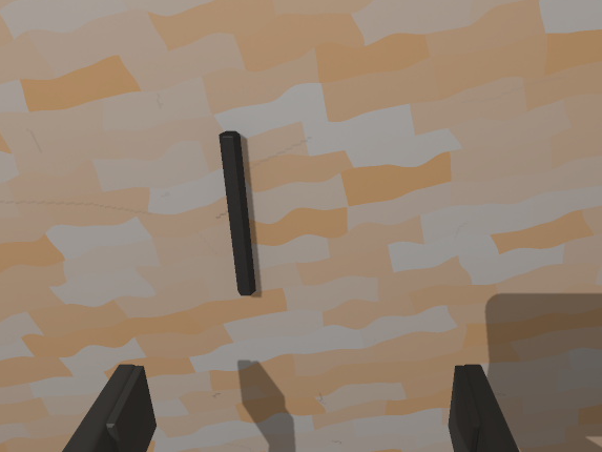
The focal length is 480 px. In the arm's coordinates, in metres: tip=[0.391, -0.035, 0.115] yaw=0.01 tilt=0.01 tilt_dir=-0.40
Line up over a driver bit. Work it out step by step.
Driver bit: at (237, 210)
Going straight down, the gripper lands at: (309, 295)
Error right in the picture ≈ -0.018 m
Error up in the picture ≈ 0.032 m
Picture right, in the arm's axes = (cos(yaw), sin(yaw)) = (cos(0.01), sin(0.01)) = (1.000, 0.010)
Picture up, in the arm's axes = (-sin(yaw), cos(yaw)) = (-0.010, 1.000)
Move = error right · picture right + error up · picture up = -0.018 · (1.000, 0.010) + 0.032 · (-0.010, 1.000) = (-0.018, 0.032) m
New position = tip + move = (0.391, -0.035) + (-0.018, 0.032) = (0.373, -0.003) m
Length of the move = √((-0.018)² + 0.032²) = 0.037 m
Lined up already (within 0.02 m)? 0.037 ≥ 0.02, so no
